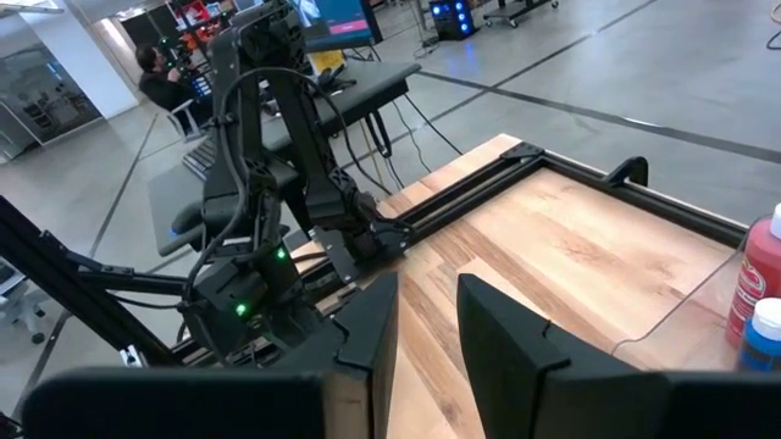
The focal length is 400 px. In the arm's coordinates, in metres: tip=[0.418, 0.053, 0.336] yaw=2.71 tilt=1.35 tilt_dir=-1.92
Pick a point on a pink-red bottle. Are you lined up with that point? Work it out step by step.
Pink-red bottle: pixel (758, 287)
Going straight down, the gripper lands: below the picture
Offset right in the picture ≈ 0.226 m
Offset up in the picture ≈ 0.168 m
Picture right, in the arm's axes = (cos(yaw), sin(yaw)) = (cos(2.71), sin(2.71)) = (-0.908, 0.418)
Picture up, in the arm's axes = (-sin(yaw), cos(yaw)) = (-0.418, -0.908)
Move = offset right × picture right + offset up × picture up = 0.226 × (-0.908, 0.418) + 0.168 × (-0.418, -0.908) = (-0.275, -0.058) m
Target = tip + move = (0.418, 0.053) + (-0.275, -0.058) = (0.143, -0.005) m
Length of the move = √((-0.275)² + (-0.058)²) = 0.281 m
Lined up (within 0.02 m)? 0.281 ≥ 0.02, so no
